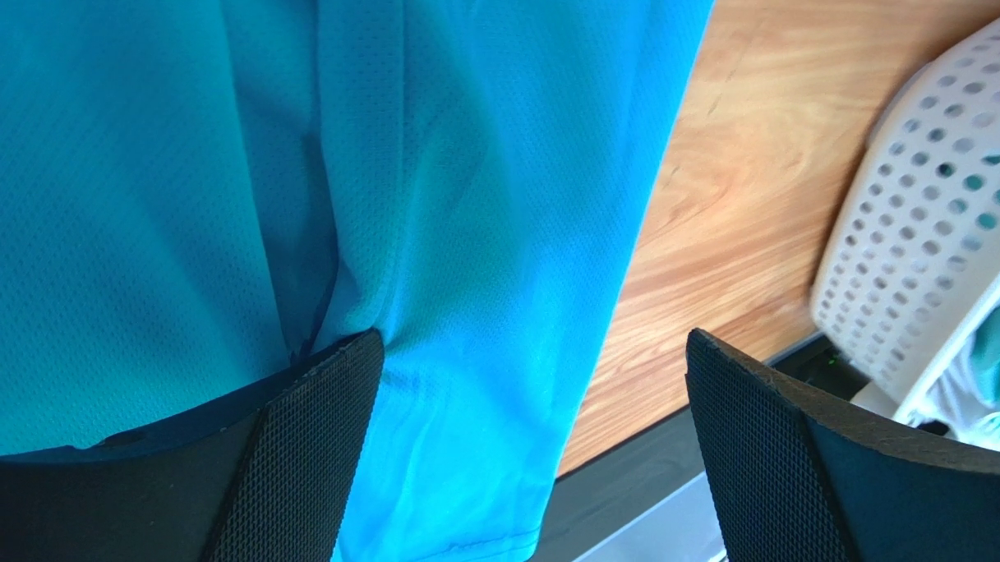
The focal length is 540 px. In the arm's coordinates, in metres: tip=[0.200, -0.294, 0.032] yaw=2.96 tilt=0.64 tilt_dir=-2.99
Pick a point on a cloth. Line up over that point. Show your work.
Cloth: at (432, 217)
Spot straight below the gripper: (497, 304)
Gap right in the image ≈ -0.015 m
Gap up in the image ≈ 0.034 m
Image right, in the arm's axes = (cos(yaw), sin(yaw)) = (cos(2.96), sin(2.96)) = (-0.984, 0.181)
Image up, in the arm's axes = (-sin(yaw), cos(yaw)) = (-0.181, -0.984)
Move = gap right × image right + gap up × image up = -0.015 × (-0.984, 0.181) + 0.034 × (-0.181, -0.984) = (0.009, -0.036) m
New position = tip + move = (0.200, -0.294) + (0.009, -0.036) = (0.209, -0.330) m
Length of the move = √(0.009² + (-0.036)²) = 0.037 m
Already lined up (within 0.02 m)? 0.037 ≥ 0.02, so no
